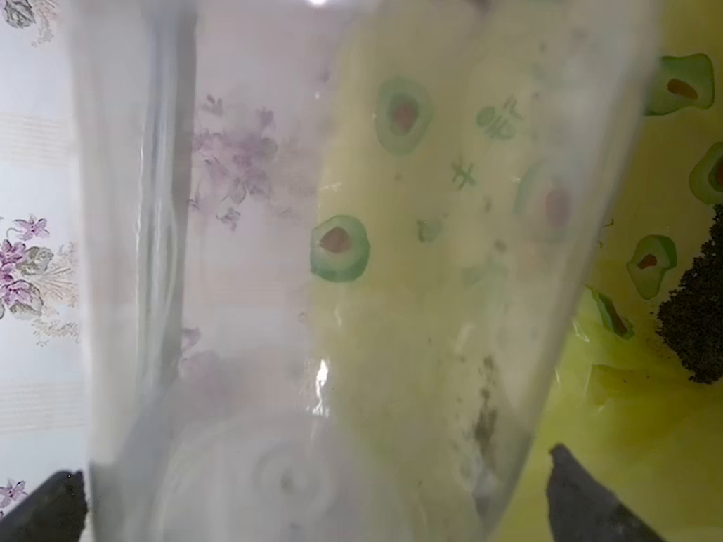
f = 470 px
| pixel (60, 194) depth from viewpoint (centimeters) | 39.7 |
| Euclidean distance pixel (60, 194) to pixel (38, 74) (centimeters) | 10.0 |
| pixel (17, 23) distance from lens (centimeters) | 36.9 |
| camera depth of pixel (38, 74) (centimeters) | 38.0 |
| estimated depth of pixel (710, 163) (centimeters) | 31.4 |
